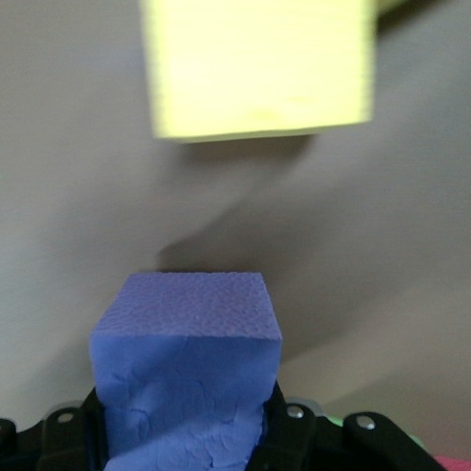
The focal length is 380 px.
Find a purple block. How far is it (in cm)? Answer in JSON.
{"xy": [185, 343], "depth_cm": 11.4}
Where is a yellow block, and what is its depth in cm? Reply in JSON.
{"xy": [239, 68], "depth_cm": 10.3}
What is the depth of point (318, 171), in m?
0.17
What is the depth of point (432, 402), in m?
0.19
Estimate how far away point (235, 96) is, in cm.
10.5
